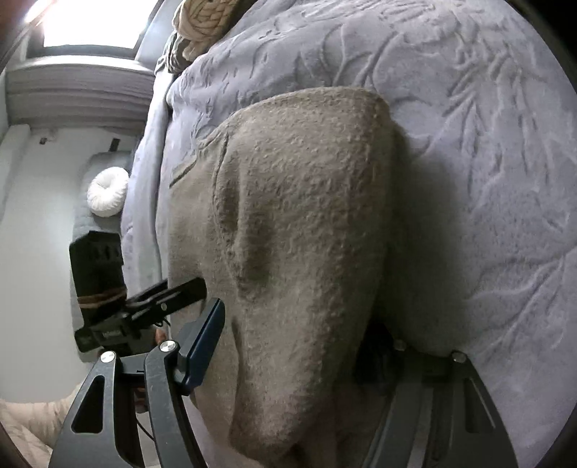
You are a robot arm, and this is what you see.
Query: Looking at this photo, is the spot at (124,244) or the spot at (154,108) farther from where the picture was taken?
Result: spot at (124,244)
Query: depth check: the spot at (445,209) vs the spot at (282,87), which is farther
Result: spot at (282,87)
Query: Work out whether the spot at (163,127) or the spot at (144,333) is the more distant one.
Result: spot at (163,127)
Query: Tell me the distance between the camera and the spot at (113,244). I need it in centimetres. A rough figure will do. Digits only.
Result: 15
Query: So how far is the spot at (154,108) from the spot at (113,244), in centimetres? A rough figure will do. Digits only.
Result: 74
